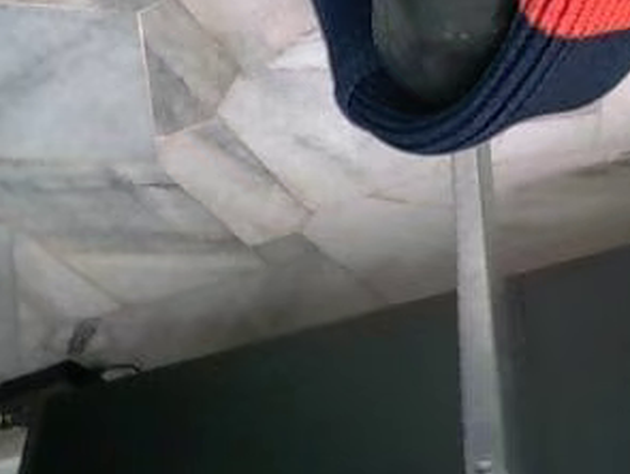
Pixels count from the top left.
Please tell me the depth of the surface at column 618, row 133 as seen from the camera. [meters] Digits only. 1.10
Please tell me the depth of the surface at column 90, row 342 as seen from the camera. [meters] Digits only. 1.58
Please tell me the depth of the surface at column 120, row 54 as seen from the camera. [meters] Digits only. 1.04
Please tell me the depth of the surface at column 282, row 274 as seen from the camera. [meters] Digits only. 1.39
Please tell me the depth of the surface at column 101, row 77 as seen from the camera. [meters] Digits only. 1.08
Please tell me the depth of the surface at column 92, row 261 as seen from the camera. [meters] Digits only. 1.38
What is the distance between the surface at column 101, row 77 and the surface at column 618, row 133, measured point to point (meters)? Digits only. 0.67
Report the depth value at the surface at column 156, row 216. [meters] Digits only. 1.29
